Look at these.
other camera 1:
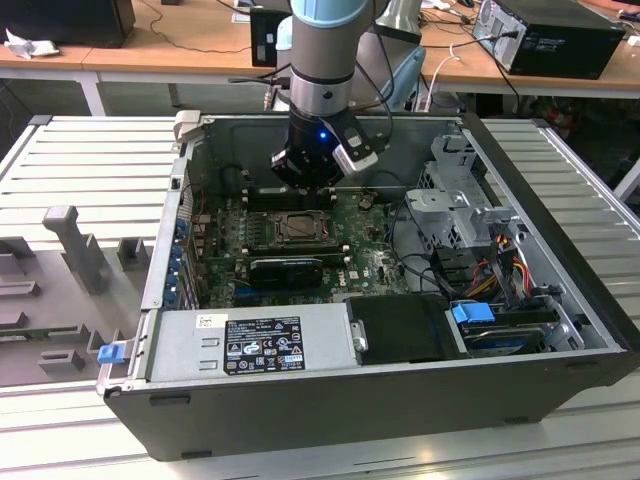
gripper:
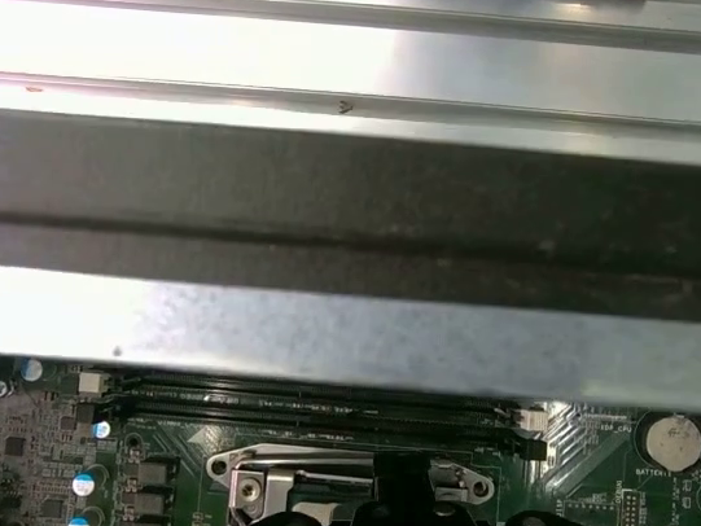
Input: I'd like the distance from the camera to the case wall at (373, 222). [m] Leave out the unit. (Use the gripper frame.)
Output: 0.039
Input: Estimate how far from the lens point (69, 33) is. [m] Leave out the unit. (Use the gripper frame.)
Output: 0.226
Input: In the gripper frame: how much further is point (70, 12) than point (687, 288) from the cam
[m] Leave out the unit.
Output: 0.189
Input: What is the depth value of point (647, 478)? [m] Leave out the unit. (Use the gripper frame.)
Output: 0.178
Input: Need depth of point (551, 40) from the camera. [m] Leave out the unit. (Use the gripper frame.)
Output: 0.219
